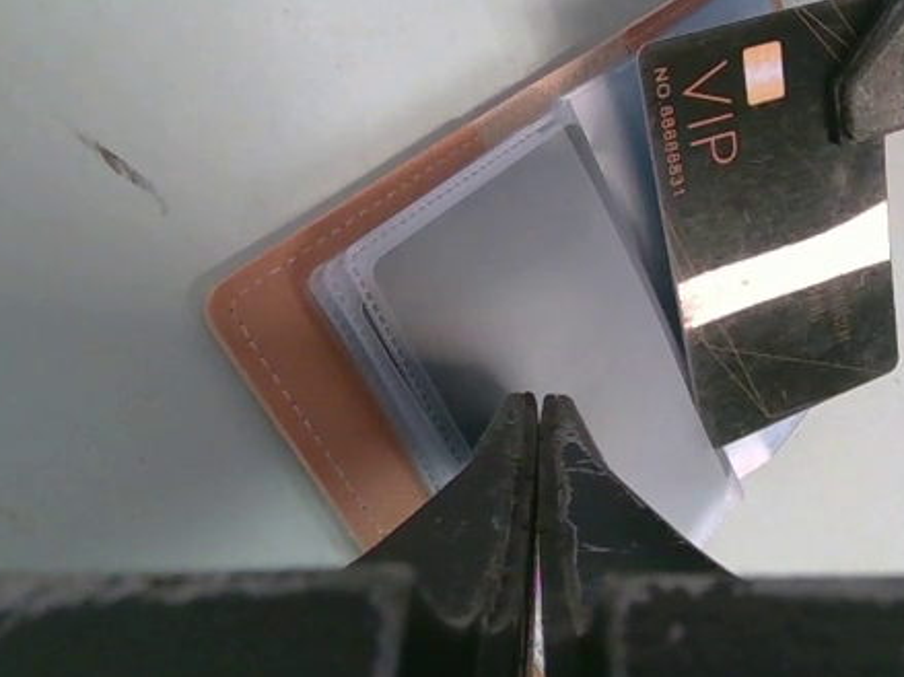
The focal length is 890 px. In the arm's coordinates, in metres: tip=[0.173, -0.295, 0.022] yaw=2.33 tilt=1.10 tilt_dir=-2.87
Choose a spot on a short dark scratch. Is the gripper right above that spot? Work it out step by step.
Short dark scratch: at (122, 169)
Spot straight below the gripper: (475, 411)
Offset right in the picture ≈ -0.062 m
Offset up in the picture ≈ 0.037 m
Picture right, in the arm's axes = (cos(yaw), sin(yaw)) = (cos(2.33), sin(2.33)) = (-0.688, 0.725)
Picture up, in the arm's axes = (-sin(yaw), cos(yaw)) = (-0.725, -0.688)
Move = offset right * picture right + offset up * picture up = -0.062 * (-0.688, 0.725) + 0.037 * (-0.725, -0.688) = (0.016, -0.070) m
Target = tip + move = (0.173, -0.295) + (0.016, -0.070) = (0.189, -0.365) m
Length of the move = sqrt(0.016^2 + (-0.070)^2) = 0.072 m
Lined up (within 0.02 m)? 0.072 >= 0.02, so no
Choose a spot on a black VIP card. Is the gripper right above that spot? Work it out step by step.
Black VIP card: at (773, 229)
Spot straight below the gripper: (475, 411)
Offset right in the picture ≈ 0.056 m
Offset up in the picture ≈ 0.035 m
Picture right, in the arm's axes = (cos(yaw), sin(yaw)) = (cos(2.33), sin(2.33)) = (-0.688, 0.725)
Picture up, in the arm's axes = (-sin(yaw), cos(yaw)) = (-0.725, -0.688)
Move = offset right * picture right + offset up * picture up = 0.056 * (-0.688, 0.725) + 0.035 * (-0.725, -0.688) = (-0.064, 0.017) m
Target = tip + move = (0.173, -0.295) + (-0.064, 0.017) = (0.109, -0.278) m
Length of the move = sqrt((-0.064)^2 + 0.017^2) = 0.066 m
Lined up (within 0.02 m)? 0.066 >= 0.02, so no
